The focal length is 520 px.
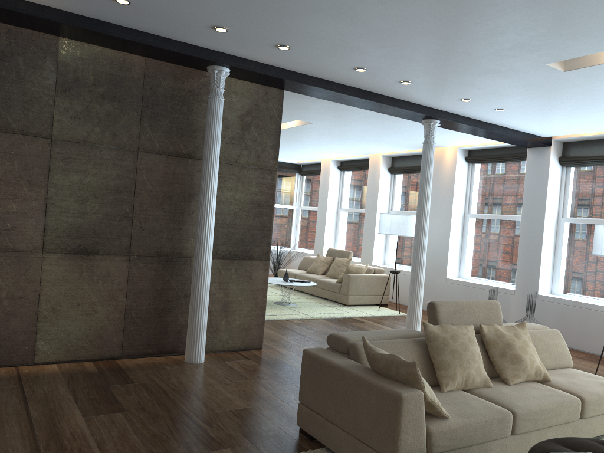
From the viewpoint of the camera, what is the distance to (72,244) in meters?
4.73

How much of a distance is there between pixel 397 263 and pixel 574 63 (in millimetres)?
6683

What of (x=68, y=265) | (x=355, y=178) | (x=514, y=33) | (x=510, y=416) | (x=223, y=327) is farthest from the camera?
(x=355, y=178)

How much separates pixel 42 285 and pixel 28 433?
166 centimetres

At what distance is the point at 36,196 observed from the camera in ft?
15.0

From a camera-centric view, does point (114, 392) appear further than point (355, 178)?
No

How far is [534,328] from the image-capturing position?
467 cm

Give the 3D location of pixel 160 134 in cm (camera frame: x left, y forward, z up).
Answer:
(138, 511, 90)

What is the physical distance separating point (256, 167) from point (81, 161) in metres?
1.78

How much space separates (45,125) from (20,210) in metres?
0.77

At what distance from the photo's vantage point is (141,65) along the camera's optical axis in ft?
16.3

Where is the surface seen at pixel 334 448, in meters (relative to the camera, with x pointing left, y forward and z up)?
(-0.20, 3.26, -1.38)

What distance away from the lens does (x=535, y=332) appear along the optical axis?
179 inches

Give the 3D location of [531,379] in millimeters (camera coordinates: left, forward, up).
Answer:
(-1747, 3988, -1167)

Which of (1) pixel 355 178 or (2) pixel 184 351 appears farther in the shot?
(1) pixel 355 178

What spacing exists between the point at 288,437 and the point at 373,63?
11.0ft

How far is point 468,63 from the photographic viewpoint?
184 inches

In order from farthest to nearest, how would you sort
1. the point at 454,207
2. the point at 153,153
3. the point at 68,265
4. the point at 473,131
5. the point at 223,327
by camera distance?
the point at 454,207
the point at 473,131
the point at 223,327
the point at 153,153
the point at 68,265

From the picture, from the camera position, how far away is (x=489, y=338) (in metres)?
4.05

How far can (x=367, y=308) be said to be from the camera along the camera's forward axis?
30.6 feet

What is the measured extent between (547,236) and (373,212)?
3.95 m

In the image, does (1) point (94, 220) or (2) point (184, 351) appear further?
(2) point (184, 351)

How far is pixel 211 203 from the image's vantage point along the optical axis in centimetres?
511
